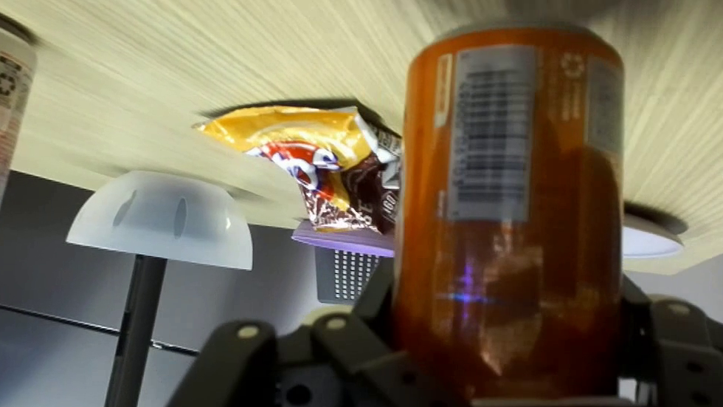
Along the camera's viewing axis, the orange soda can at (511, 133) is 12 cm out.
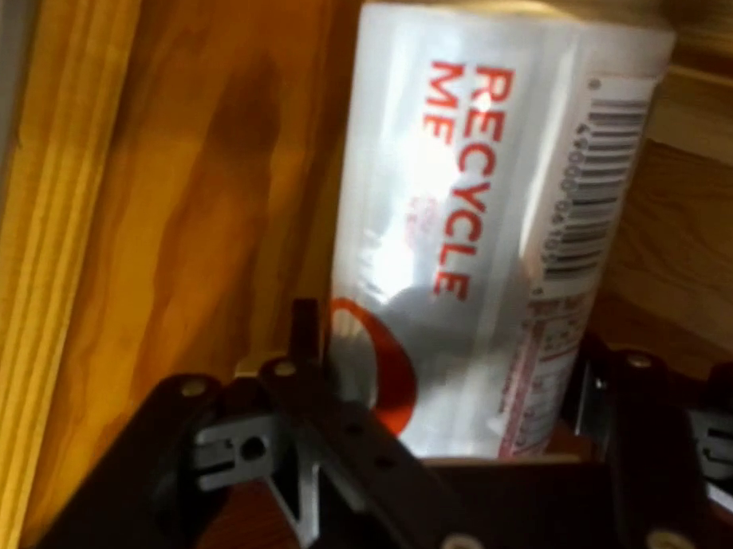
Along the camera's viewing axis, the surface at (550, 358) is 13 cm out.
